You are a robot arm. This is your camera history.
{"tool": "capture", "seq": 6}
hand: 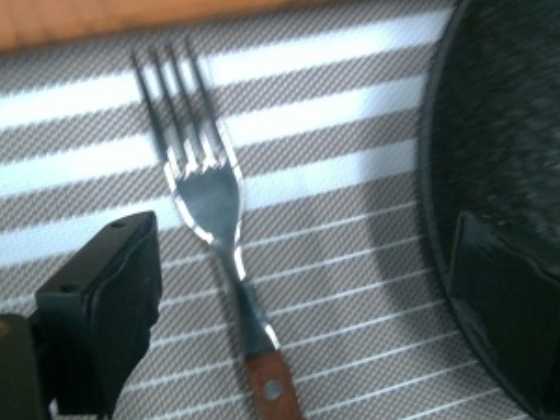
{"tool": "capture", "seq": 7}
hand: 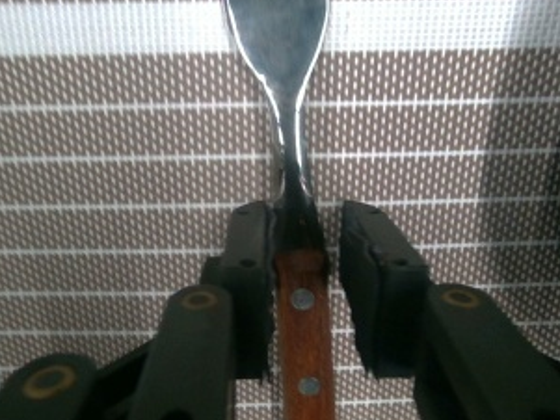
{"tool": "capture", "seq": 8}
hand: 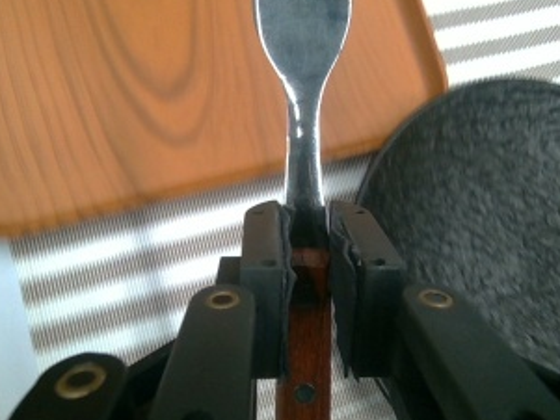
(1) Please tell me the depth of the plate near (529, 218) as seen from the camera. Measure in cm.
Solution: 22.9 centimeters
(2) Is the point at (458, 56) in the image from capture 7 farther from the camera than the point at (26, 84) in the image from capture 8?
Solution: no
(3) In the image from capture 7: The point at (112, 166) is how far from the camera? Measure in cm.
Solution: 10.2 centimeters
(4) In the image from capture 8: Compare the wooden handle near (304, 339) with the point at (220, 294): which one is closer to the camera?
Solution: the point at (220, 294)
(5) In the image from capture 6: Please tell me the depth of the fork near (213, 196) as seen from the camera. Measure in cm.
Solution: 14.0 centimeters
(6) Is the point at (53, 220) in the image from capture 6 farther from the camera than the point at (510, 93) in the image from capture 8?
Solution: no
